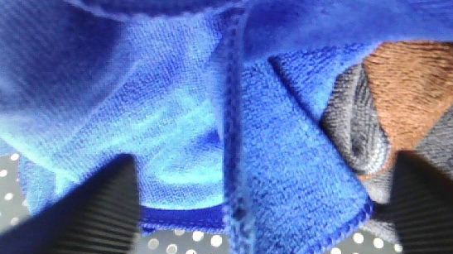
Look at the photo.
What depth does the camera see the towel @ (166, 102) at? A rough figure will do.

0.16 m

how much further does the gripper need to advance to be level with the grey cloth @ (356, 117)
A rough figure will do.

0.03 m

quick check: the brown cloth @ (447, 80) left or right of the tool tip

right

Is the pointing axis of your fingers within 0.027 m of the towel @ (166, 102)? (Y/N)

N

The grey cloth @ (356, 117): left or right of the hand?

right

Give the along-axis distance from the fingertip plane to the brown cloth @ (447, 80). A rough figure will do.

0.02 m

